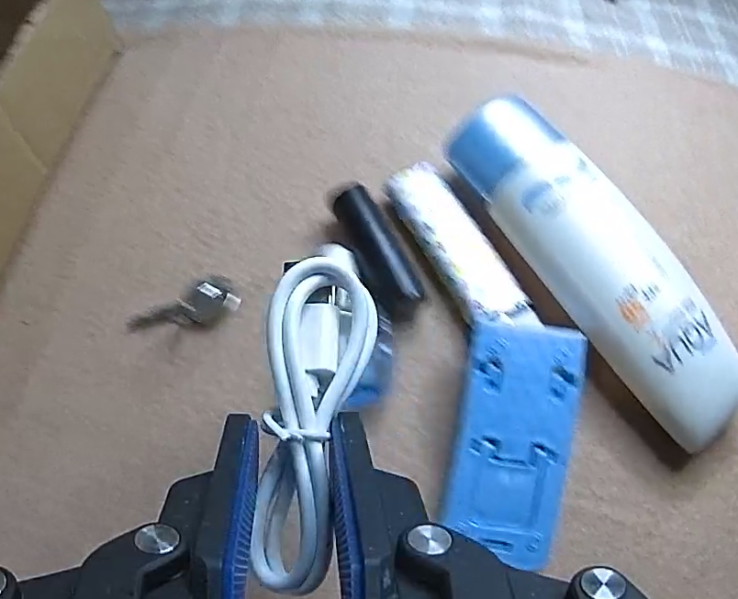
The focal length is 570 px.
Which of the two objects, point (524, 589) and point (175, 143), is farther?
point (175, 143)

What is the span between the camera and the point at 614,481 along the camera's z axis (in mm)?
174

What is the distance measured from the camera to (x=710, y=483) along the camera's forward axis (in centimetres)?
17.0

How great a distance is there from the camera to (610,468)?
0.176 meters

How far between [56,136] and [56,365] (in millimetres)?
119

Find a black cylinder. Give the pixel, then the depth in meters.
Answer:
(377, 243), 0.200 meters

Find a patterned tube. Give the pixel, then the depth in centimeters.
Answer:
(459, 252), 20.2 centimeters

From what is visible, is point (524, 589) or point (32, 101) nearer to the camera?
point (524, 589)

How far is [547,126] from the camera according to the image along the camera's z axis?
20.5 cm

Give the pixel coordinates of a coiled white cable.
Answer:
(312, 371)

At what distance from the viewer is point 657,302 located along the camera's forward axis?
173 millimetres

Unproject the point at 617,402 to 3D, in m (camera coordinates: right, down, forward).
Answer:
(0.089, 0.036, 0.185)

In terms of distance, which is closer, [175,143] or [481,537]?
[481,537]

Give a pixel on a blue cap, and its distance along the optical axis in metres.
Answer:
[504,144], 0.200 metres

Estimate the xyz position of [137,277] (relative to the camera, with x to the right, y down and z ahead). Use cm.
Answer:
(-9.3, -0.9, 21.6)

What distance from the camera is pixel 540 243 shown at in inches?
7.50

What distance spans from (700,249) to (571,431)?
0.104 m

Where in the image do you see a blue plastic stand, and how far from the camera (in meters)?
[515,446], 0.170 meters

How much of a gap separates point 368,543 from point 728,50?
33.9cm

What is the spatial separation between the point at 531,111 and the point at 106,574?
0.208 metres

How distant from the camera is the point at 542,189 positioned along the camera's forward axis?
0.627ft

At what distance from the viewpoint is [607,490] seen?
0.173 metres
